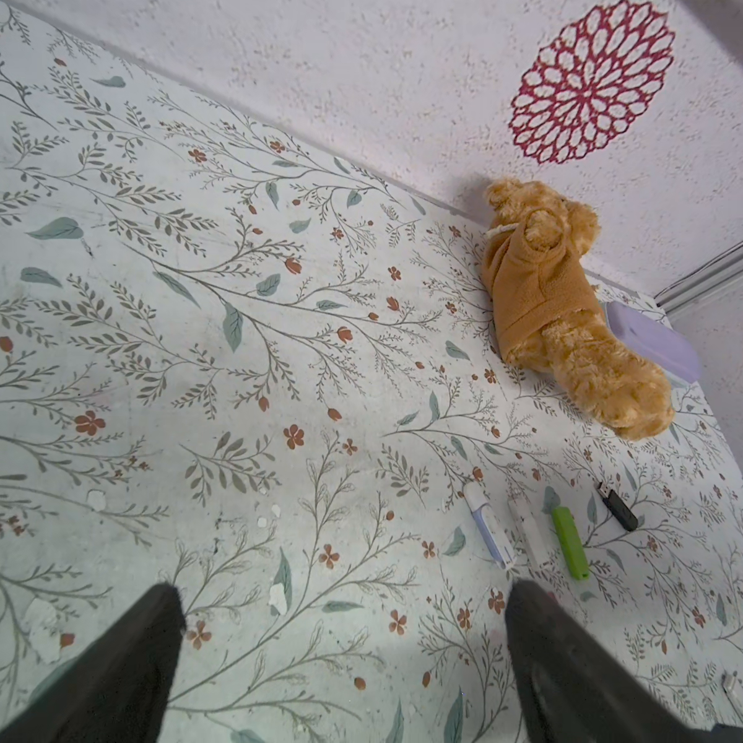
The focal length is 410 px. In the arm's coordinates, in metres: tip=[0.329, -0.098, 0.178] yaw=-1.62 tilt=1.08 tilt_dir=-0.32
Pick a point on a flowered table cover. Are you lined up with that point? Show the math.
Flowered table cover: pixel (142, 351)
Going straight down, the gripper lands at: (209, 625)
Error right in the picture ≈ -0.070 m
Error up in the picture ≈ 0.151 m
Picture right, in the arm's axes = (cos(yaw), sin(yaw)) = (cos(-1.62), sin(-1.62)) = (-0.049, -0.999)
Picture up, in the arm's axes = (-sin(yaw), cos(yaw)) = (0.999, -0.049)
Move = error right · picture right + error up · picture up = -0.070 · (-0.049, -0.999) + 0.151 · (0.999, -0.049) = (0.154, 0.063) m
Target = tip + move = (0.329, -0.098) + (0.154, 0.063) = (0.483, -0.035) m
Distance to move = √(0.154² + 0.063²) = 0.166 m
Lined up (within 0.02 m)? 0.166 ≥ 0.02, so no
